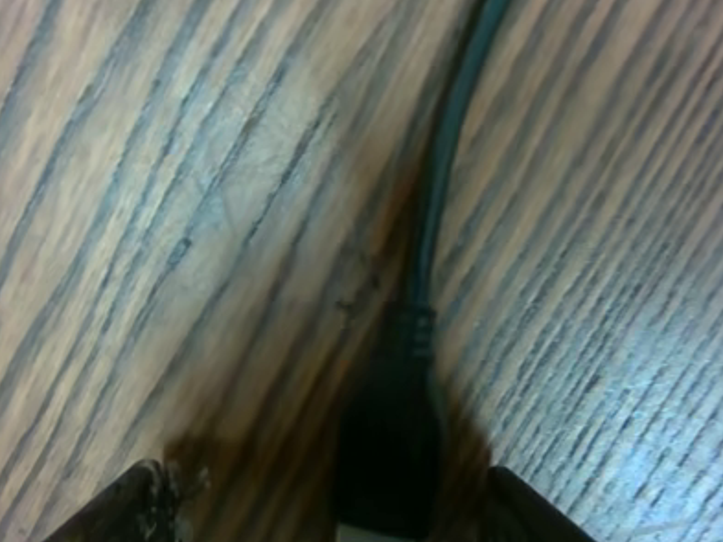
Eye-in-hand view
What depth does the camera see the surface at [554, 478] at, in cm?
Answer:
10.0
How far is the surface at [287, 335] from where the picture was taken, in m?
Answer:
0.097
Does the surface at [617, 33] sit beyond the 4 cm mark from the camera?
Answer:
yes
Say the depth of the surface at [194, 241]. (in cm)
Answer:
9.5
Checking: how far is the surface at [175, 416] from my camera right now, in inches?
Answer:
3.9
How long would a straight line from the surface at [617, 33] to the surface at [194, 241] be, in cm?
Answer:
7.1
